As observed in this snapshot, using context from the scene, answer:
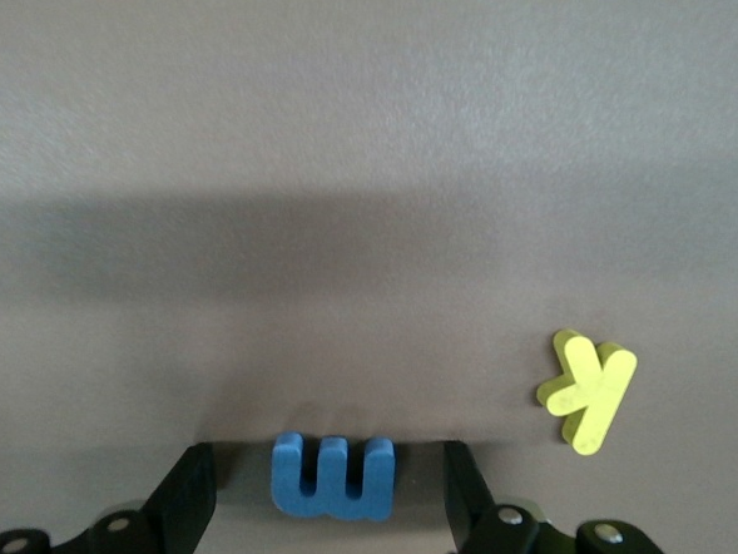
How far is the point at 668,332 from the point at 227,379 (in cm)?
13.1

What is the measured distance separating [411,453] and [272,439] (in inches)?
1.70

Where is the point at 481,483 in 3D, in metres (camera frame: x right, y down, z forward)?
(0.029, 0.054, 0.126)

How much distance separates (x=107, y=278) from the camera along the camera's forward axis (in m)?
0.137

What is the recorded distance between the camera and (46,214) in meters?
0.133

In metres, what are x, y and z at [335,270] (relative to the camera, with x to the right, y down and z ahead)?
(-0.010, -0.002, 0.138)

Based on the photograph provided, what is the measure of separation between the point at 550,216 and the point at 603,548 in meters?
0.082

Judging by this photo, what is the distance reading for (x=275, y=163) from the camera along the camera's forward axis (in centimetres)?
13.2

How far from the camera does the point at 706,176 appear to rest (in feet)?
0.443

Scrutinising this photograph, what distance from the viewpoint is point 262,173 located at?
0.434 ft

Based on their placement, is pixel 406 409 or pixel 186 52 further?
pixel 406 409

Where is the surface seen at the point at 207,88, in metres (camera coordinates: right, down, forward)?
(-0.043, -0.050, 0.128)

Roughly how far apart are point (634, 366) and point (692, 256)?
36mm

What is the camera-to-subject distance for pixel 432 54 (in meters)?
0.127

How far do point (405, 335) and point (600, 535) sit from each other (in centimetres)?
6.7

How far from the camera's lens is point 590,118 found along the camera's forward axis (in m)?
0.131

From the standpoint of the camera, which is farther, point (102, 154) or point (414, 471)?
point (414, 471)

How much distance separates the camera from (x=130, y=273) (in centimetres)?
13.6

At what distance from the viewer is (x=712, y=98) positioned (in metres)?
0.131
